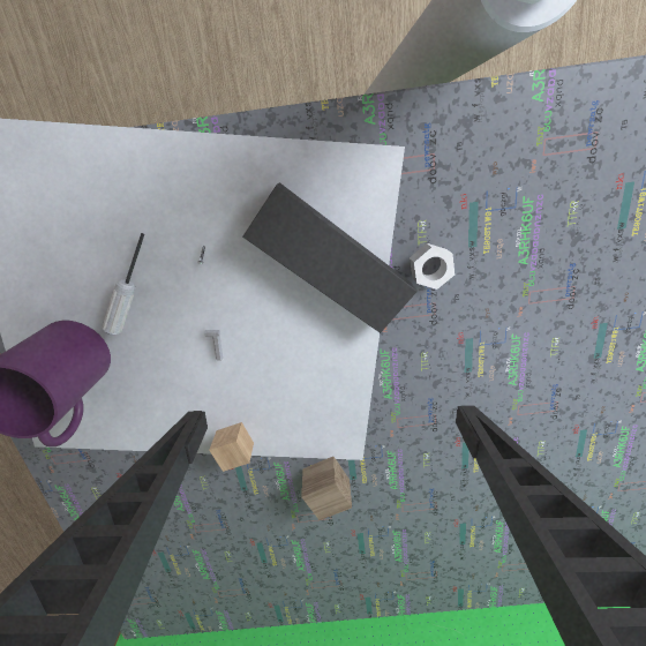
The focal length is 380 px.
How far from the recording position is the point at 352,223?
1.253 ft

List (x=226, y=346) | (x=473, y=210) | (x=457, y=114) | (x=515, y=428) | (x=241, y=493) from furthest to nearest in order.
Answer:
(x=241, y=493) → (x=515, y=428) → (x=226, y=346) → (x=473, y=210) → (x=457, y=114)

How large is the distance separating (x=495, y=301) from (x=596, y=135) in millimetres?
176

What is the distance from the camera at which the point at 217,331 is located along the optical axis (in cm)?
42.1

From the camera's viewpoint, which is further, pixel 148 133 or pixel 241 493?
pixel 241 493

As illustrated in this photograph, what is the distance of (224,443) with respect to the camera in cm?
45.0

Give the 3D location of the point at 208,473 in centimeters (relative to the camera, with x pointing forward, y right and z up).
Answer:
(51.1, -15.4, -20.2)

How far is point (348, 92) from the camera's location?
1109 millimetres

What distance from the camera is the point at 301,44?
41.79 inches

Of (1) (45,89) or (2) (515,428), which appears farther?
(1) (45,89)

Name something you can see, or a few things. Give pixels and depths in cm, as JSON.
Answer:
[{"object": "block", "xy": [329, 258], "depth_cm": 36.5}, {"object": "nut", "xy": [440, 273], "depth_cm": 39.3}, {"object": "hex key", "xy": [216, 343], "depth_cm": 42.5}, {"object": "screwdriver", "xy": [121, 299], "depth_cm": 39.1}, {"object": "mug", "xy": [59, 370], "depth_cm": 35.9}]

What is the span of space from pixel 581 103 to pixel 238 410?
1.550 ft

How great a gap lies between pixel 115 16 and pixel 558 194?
1.248 metres

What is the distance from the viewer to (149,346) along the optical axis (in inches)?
17.09

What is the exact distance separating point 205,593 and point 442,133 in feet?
2.383

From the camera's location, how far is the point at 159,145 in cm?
35.2

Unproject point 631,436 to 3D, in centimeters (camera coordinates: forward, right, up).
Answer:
(49.4, 40.0, -14.7)

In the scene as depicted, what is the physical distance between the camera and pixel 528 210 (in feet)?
1.245
